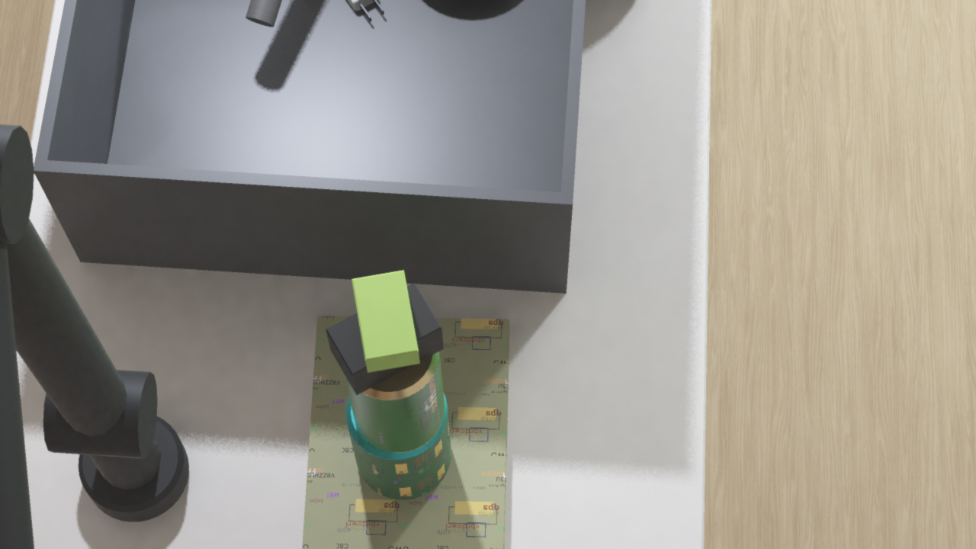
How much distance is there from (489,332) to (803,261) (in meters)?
1.000

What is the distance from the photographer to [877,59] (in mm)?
2549

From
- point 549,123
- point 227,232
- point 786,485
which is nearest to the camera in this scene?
point 227,232

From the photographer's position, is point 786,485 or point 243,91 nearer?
point 243,91

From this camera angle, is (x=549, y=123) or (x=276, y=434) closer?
(x=276, y=434)

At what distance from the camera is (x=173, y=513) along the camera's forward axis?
4.853 ft

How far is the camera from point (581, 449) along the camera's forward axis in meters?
1.496

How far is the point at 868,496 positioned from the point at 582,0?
3.453 feet

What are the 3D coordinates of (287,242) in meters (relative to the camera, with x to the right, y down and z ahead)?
(-0.157, -0.025, 1.495)

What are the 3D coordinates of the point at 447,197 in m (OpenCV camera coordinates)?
(-0.029, -0.057, 1.396)

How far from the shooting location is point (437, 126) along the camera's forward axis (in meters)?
1.606

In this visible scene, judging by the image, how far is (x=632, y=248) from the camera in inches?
61.55

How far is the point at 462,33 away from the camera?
5.386 feet

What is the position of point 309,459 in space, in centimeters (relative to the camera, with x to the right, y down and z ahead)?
(-13.9, 14.4, 148.1)

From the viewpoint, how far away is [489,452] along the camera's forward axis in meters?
1.481

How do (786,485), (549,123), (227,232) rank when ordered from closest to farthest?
(227,232) < (549,123) < (786,485)

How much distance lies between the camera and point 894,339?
2391mm

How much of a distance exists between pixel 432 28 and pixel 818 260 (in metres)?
0.941

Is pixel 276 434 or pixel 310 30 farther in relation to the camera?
pixel 310 30

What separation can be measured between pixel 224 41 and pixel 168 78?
0.192 feet

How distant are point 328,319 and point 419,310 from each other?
0.303 m

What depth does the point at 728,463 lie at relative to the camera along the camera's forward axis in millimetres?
2329

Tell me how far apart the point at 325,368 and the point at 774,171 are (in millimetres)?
1117
